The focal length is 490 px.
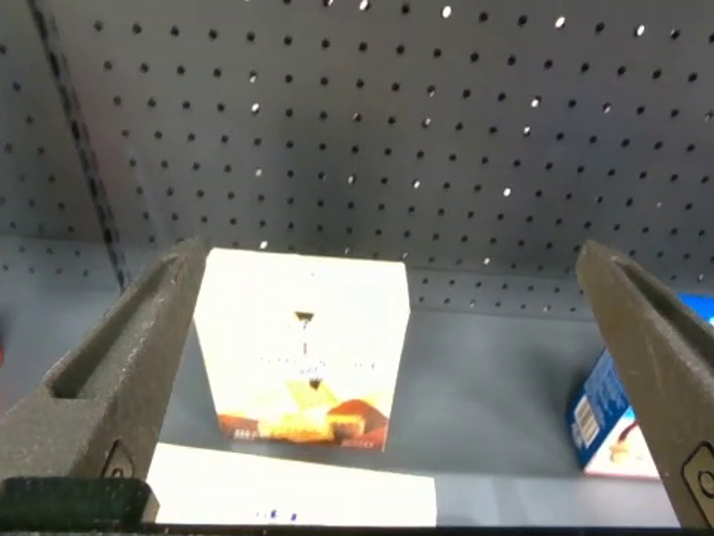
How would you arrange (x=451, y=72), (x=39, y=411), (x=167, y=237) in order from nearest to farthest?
(x=39, y=411) < (x=451, y=72) < (x=167, y=237)

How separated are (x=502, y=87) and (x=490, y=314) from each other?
0.23 meters

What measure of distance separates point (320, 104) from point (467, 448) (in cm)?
28.9

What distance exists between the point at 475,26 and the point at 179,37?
0.19 metres

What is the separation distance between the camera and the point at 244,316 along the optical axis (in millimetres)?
273

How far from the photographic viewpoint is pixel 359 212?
1.335ft

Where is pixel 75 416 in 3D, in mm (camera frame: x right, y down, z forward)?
(-41, 22, 71)

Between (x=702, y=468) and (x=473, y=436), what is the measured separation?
0.34 meters

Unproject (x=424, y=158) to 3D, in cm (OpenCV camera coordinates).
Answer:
(5.2, -8.4, 37.4)

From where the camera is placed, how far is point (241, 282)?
0.881 feet

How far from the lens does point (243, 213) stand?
1.339 feet

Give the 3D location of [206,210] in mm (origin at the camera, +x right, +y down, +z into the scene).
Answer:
(-126, -48, 407)

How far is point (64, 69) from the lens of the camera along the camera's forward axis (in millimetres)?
335

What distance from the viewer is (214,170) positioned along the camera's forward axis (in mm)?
383

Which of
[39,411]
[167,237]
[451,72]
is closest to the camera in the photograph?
[39,411]

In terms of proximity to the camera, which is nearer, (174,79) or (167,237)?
(174,79)

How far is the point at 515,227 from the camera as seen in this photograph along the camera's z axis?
41.5 centimetres

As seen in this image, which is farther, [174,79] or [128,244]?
[128,244]

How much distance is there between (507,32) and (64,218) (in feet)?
1.25

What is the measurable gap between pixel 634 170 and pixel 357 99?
8.76 inches

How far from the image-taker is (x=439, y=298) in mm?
474

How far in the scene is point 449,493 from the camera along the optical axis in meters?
0.36

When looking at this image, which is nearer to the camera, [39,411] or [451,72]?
[39,411]
